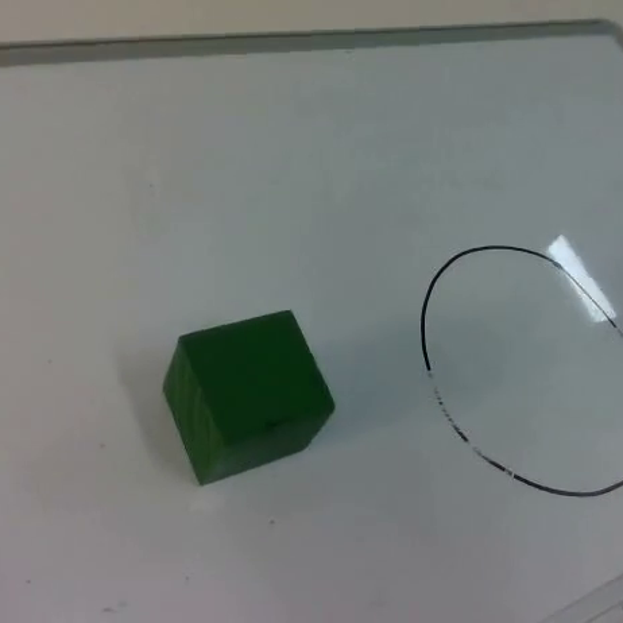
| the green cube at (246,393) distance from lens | 31.9cm |
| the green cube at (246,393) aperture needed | 6.5cm |
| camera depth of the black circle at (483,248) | 49.6cm |
